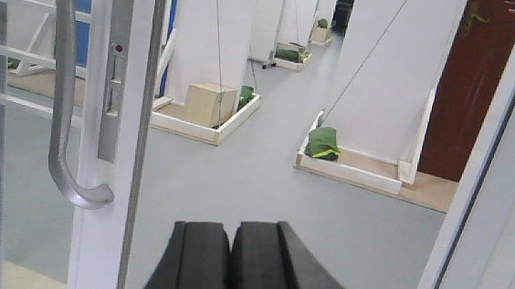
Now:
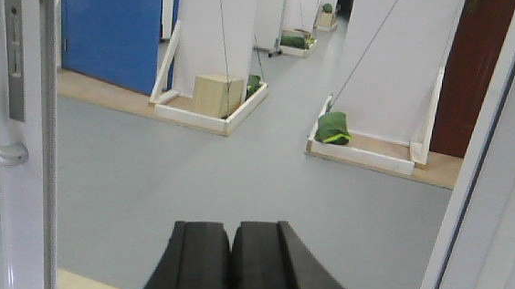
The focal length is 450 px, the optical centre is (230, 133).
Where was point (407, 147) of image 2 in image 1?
[395, 166]
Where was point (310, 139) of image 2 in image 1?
[300, 153]
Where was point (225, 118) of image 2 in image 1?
[216, 128]
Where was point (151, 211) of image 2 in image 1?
[136, 219]
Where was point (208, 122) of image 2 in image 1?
[199, 131]
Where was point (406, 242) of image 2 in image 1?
[391, 262]
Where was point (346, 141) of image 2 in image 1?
[335, 157]
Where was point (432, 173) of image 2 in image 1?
[419, 193]
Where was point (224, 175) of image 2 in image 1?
[212, 185]
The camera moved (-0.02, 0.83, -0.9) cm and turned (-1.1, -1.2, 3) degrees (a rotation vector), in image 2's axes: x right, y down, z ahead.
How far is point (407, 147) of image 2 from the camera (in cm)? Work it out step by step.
Same point in image 1: (395, 166)
Lens distortion: small
Corrected for the turn = (395, 166) rotated by (1.1, 1.2, -3) degrees = (407, 149)
Shift in y = 149 - 147 = 2 px, too small to triangulate
Estimated depth: about 317.0 cm
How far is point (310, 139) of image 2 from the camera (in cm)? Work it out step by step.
Same point in image 1: (300, 153)
Lens distortion: small
Corrected for the turn = (300, 153) rotated by (1.1, 1.2, -3) degrees = (310, 140)
Shift in y = 140 - 139 = 1 px, too small to triangulate
Estimated depth: about 286.7 cm
